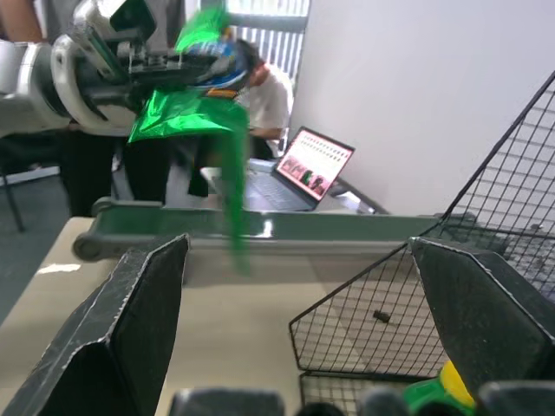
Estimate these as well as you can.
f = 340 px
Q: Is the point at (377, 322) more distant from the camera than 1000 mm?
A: no
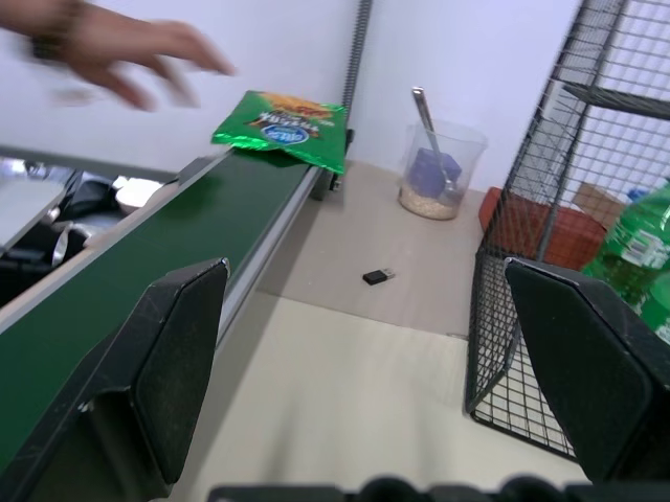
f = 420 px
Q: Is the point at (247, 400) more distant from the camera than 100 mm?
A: yes
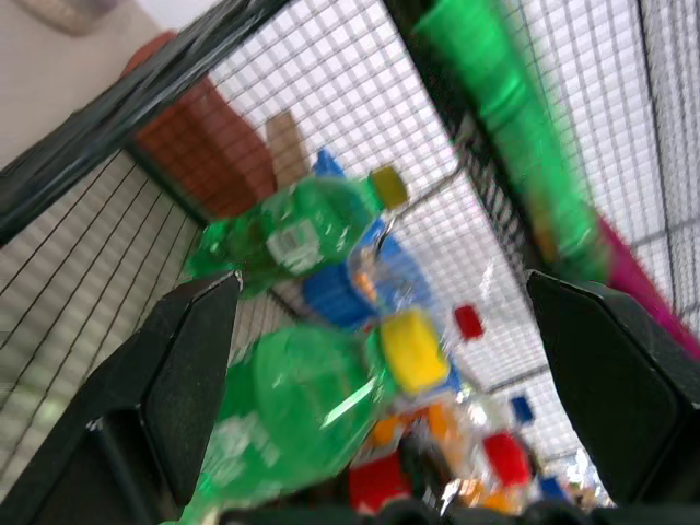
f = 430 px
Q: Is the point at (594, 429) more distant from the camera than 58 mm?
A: yes
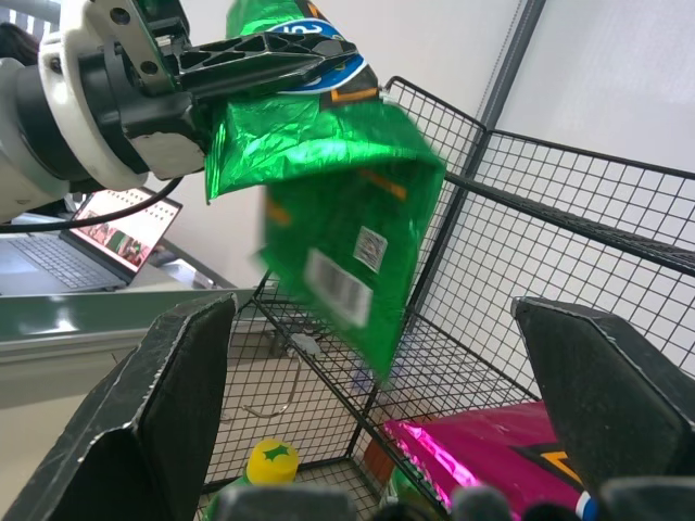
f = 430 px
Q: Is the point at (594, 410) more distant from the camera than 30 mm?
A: yes
